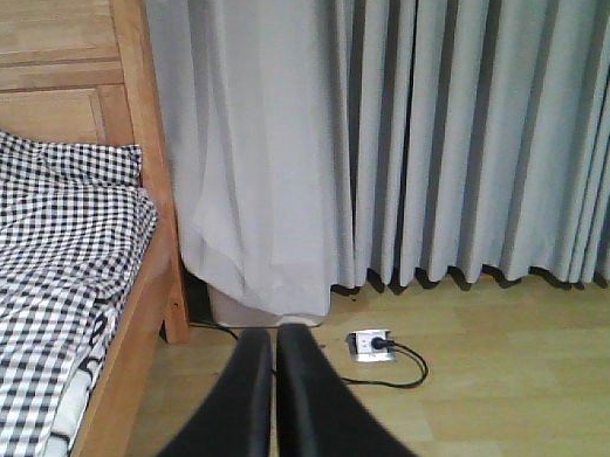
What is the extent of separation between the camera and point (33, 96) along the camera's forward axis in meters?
1.31

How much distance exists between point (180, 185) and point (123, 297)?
50.1 centimetres

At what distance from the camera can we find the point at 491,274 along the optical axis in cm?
184.3

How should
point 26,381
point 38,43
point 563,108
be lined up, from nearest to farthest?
1. point 26,381
2. point 38,43
3. point 563,108

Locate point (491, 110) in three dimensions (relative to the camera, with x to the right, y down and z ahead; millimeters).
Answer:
(504, -321, 1612)

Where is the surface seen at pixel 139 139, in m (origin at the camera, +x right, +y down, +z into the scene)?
(-0.394, -0.213, 1.367)

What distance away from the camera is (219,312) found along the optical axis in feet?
5.44

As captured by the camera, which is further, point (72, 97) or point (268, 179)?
point (268, 179)

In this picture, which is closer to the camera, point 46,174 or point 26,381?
point 26,381

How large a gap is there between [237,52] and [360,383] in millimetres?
872

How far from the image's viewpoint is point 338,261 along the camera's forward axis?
5.856 feet

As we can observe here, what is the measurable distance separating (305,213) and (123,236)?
557 mm

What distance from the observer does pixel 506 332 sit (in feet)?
5.24

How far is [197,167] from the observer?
4.943ft

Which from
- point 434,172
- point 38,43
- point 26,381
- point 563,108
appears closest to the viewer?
point 26,381

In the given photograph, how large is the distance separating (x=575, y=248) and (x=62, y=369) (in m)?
1.45

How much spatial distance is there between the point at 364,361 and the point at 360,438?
1523 mm

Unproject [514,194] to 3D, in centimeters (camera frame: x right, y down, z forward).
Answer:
(58.3, -9.5, 166.3)

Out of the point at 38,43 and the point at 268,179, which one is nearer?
the point at 38,43

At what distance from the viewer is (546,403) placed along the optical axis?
4.462ft

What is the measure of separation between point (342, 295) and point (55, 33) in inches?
43.68

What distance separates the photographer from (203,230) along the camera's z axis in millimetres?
1529

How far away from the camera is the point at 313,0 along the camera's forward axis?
138.2 centimetres
